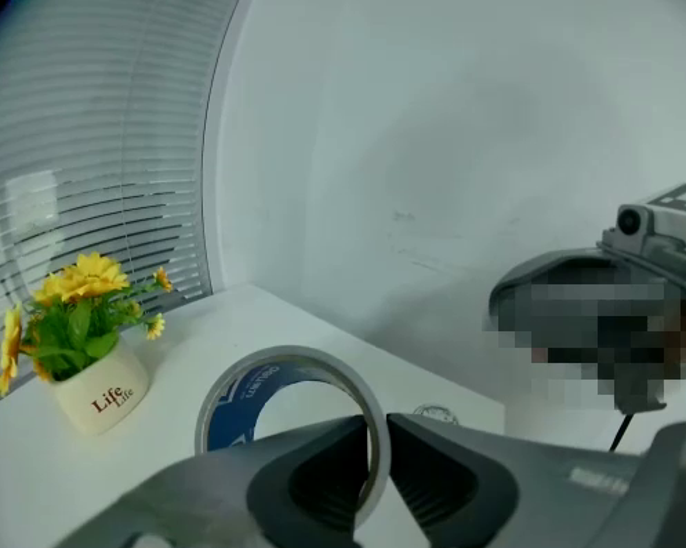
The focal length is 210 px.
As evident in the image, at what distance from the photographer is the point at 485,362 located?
1.387 ft

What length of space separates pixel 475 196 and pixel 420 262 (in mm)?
192

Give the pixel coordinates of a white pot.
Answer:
[100, 396]

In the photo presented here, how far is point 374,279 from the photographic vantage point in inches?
21.97

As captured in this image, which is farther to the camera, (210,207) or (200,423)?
(210,207)

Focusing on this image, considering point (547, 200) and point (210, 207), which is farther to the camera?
point (210, 207)

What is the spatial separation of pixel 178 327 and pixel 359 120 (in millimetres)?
597

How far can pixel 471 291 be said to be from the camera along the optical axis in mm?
419

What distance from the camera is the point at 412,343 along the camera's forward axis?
53.5 centimetres

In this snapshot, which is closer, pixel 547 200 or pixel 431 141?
pixel 547 200

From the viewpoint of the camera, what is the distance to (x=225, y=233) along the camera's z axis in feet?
1.48

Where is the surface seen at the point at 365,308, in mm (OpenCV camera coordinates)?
(64, 101, 599)

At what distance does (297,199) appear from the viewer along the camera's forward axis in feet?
1.94

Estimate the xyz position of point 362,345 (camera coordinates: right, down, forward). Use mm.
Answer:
(32, 122, 337)

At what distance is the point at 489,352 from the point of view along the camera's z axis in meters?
0.41

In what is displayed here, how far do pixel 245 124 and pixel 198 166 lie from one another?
134mm

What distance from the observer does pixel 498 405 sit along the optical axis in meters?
0.21

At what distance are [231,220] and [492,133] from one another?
580 mm
